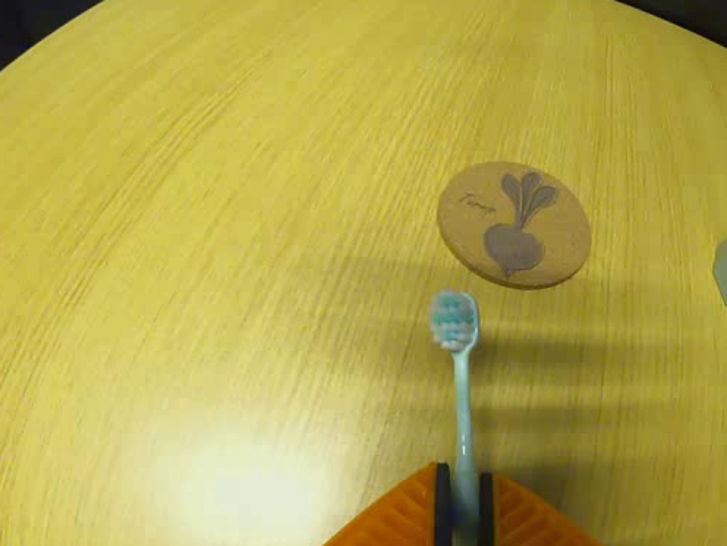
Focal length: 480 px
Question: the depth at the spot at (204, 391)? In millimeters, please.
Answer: Estimated at 172 millimeters.

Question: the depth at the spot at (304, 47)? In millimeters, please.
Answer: Estimated at 293 millimeters.

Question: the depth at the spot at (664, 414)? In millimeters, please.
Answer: Estimated at 161 millimeters.

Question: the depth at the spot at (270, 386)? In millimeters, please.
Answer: Estimated at 173 millimeters.

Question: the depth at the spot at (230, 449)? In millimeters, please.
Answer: Estimated at 160 millimeters.

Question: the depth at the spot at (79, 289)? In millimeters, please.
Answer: Estimated at 197 millimeters.

